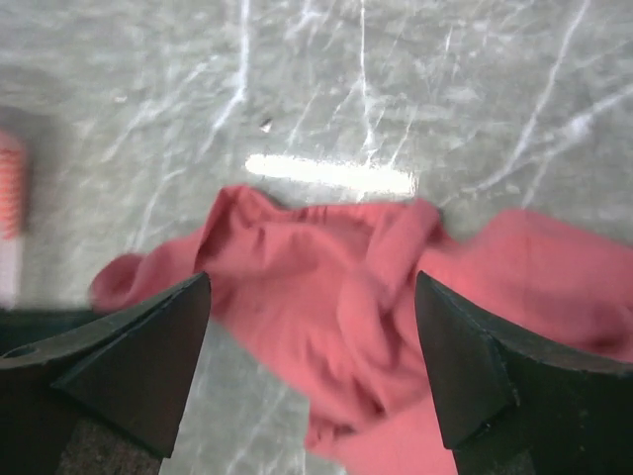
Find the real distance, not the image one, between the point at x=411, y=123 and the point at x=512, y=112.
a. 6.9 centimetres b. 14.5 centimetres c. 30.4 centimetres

a

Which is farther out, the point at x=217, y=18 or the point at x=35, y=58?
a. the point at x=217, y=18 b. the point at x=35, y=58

b

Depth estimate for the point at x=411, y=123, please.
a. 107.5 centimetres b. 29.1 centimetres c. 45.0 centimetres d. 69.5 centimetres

b

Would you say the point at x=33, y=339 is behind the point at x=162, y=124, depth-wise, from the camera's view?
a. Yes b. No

b

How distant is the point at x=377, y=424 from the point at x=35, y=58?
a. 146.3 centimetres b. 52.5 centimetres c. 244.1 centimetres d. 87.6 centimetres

b

